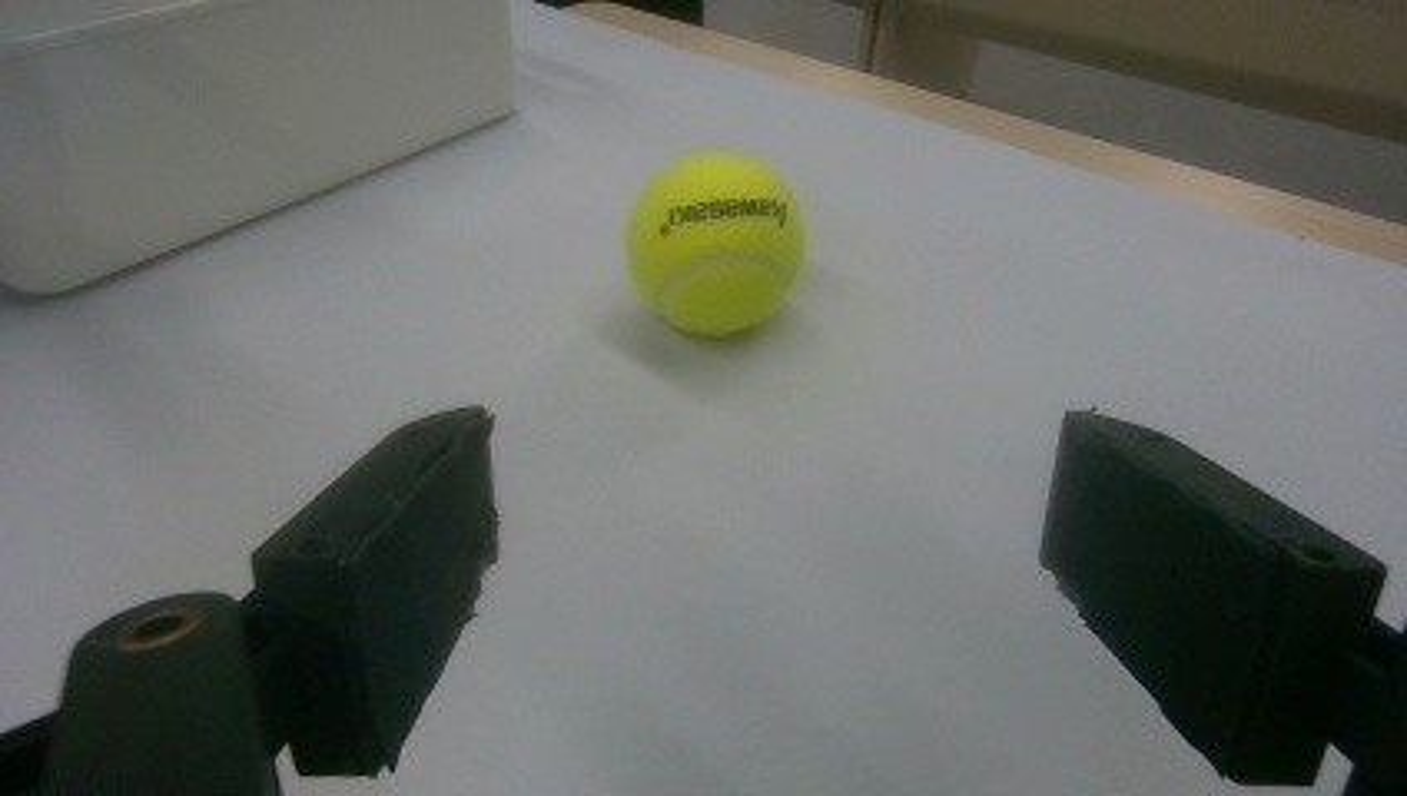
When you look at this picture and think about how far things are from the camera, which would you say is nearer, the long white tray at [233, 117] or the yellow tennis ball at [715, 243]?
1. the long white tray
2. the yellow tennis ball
2

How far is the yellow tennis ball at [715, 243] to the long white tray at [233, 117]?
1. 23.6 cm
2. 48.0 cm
1

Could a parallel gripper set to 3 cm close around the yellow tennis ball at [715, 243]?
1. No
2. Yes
1

